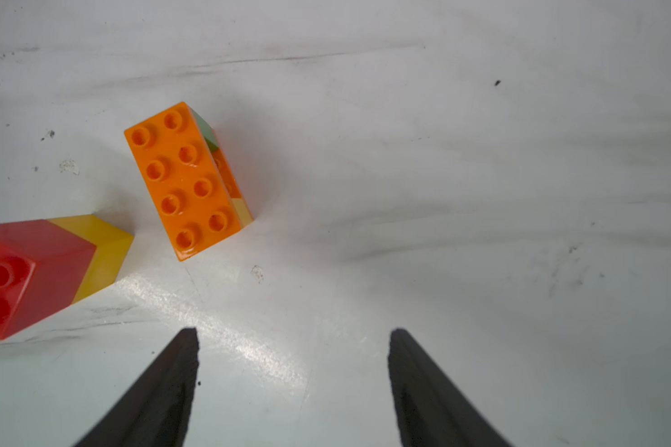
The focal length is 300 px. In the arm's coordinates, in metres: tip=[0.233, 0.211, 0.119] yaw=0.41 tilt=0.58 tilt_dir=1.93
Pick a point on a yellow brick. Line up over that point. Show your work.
Yellow brick: pixel (110, 239)
Where the gripper would land: (289, 283)
Gap right in the picture ≈ -0.103 m
Gap up in the picture ≈ 0.027 m
Picture right, in the arm's axes = (cos(yaw), sin(yaw)) = (cos(0.41), sin(0.41)) = (0.917, 0.399)
Picture up, in the arm's axes = (-sin(yaw), cos(yaw)) = (-0.399, 0.917)
Move = gap right * picture right + gap up * picture up = -0.103 * (0.917, 0.399) + 0.027 * (-0.399, 0.917) = (-0.105, -0.016) m
Target = tip + move = (0.233, 0.211) + (-0.105, -0.016) = (0.128, 0.195) m
Length of the move = sqrt((-0.105)^2 + (-0.016)^2) = 0.106 m
Lined up before moving (within 0.02 m)? 0.106 >= 0.02, so no
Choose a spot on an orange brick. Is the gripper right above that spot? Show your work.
Orange brick: pixel (192, 186)
Where the gripper would land: (289, 283)
Gap right in the picture ≈ -0.045 m
Gap up in the picture ≈ 0.052 m
Picture right, in the arm's axes = (cos(yaw), sin(yaw)) = (cos(0.41), sin(0.41)) = (0.917, 0.399)
Picture up, in the arm's axes = (-sin(yaw), cos(yaw)) = (-0.399, 0.917)
Move = gap right * picture right + gap up * picture up = -0.045 * (0.917, 0.399) + 0.052 * (-0.399, 0.917) = (-0.062, 0.030) m
Target = tip + move = (0.233, 0.211) + (-0.062, 0.030) = (0.171, 0.241) m
Length of the move = sqrt((-0.062)^2 + 0.030^2) = 0.069 m
Lined up (within 0.02 m)? 0.069 >= 0.02, so no
